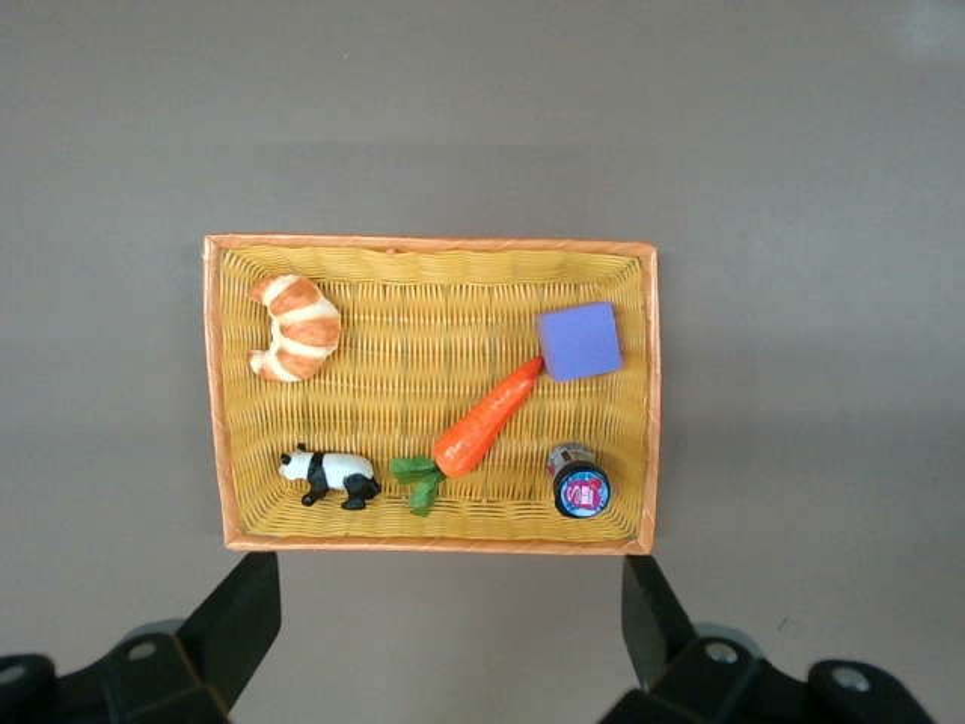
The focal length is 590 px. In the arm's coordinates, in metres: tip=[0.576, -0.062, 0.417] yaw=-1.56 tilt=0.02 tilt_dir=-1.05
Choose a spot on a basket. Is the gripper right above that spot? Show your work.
Basket: at (438, 309)
Spot straight below the gripper: (471, 397)
Offset right in the picture ≈ -0.031 m
Offset up in the picture ≈ 0.086 m
Picture right, in the arm's axes = (cos(yaw), sin(yaw)) = (cos(-1.56), sin(-1.56)) = (0.011, -1.000)
Picture up, in the arm's axes = (-sin(yaw), cos(yaw)) = (1.000, 0.011)
Move = offset right × picture right + offset up × picture up = -0.031 × (0.011, -1.000) + 0.086 × (1.000, 0.011) = (0.086, 0.032) m
Goal = tip + move = (0.576, -0.062) + (0.086, 0.032) = (0.662, -0.030) m
Length of the move = √(0.086² + 0.032²) = 0.092 m
Lined up (within 0.02 m)? 0.092 ≥ 0.02, so no
